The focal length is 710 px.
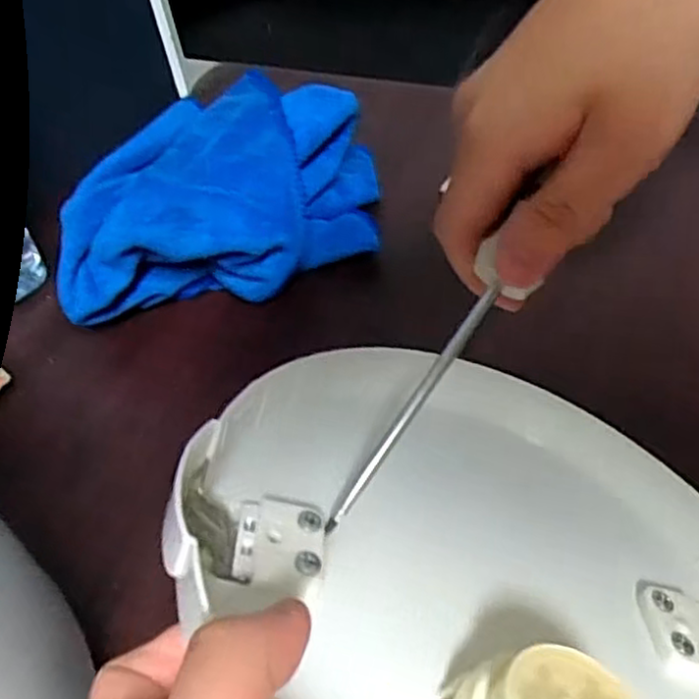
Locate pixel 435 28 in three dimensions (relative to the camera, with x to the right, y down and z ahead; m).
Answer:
(0.209, -0.779, 1.730)

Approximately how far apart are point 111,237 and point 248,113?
0.124 m

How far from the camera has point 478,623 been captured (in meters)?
0.224

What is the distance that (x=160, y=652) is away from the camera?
0.191 meters

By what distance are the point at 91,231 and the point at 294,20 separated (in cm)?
160.7

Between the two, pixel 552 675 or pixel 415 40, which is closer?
pixel 552 675

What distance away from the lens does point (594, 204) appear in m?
0.210

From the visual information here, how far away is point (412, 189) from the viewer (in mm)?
512

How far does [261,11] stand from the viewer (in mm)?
1779

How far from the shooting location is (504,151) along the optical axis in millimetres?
213

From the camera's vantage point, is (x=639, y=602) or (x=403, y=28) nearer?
(x=639, y=602)

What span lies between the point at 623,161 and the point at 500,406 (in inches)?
5.20

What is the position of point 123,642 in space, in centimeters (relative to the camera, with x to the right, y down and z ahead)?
(-9.1, 11.8, 28.7)

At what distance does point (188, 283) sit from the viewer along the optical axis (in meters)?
0.420

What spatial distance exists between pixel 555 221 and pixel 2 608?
8.72 inches

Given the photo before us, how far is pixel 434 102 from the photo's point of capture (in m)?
0.591

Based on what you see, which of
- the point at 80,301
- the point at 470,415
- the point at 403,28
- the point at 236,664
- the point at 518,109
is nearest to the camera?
the point at 236,664

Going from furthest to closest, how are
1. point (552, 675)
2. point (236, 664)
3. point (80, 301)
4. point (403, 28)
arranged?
point (403, 28) → point (80, 301) → point (552, 675) → point (236, 664)

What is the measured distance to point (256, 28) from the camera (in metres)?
1.792

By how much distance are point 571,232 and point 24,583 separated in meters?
0.222

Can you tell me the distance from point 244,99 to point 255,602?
0.335 meters

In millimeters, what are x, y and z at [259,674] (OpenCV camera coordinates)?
(-17, 63, 138)
